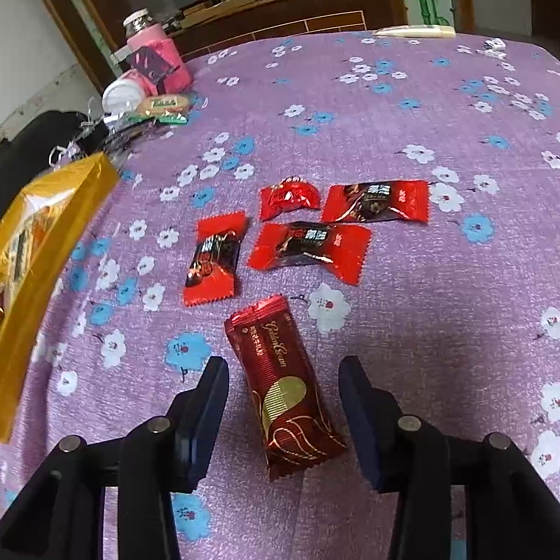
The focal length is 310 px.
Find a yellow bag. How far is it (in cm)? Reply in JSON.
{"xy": [75, 196], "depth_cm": 25.0}
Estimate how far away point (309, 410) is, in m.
0.121
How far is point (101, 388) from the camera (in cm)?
16.5
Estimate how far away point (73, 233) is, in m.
0.249
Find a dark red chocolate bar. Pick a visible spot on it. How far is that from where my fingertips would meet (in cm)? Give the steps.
Where the fingertips would meet: at (286, 368), depth ≈ 12.9 cm
Dark red chocolate bar: at (300, 436), depth ≈ 11.4 cm
Ahead = object depth − fingertip depth = 11.4 − 12.9 = -1.5 cm
Right of the fingertips ≈ 0.6 cm
Down from the fingertips ≈ 2.5 cm
Straight-line distance = √(ahead² + right² + down²) = √((-1.5)² + 0.6² + 2.5²) = 3.0 cm
